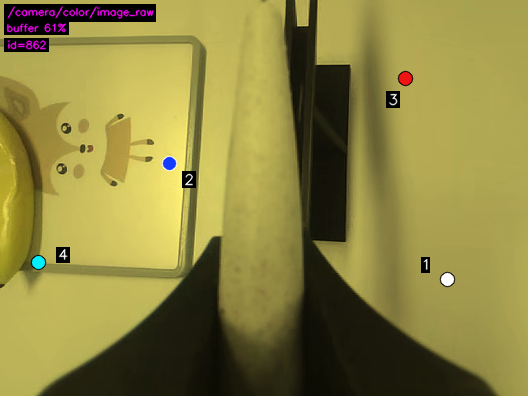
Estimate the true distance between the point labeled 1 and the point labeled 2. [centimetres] Approx. 25.5 cm
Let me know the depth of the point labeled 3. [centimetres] Approx. 35.1 cm
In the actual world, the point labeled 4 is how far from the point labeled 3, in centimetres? Approx. 36.5 cm
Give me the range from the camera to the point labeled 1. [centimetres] Approx. 33.0 cm
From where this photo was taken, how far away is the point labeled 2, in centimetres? Approx. 36.4 cm
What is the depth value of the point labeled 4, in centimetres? Approx. 37.0 cm
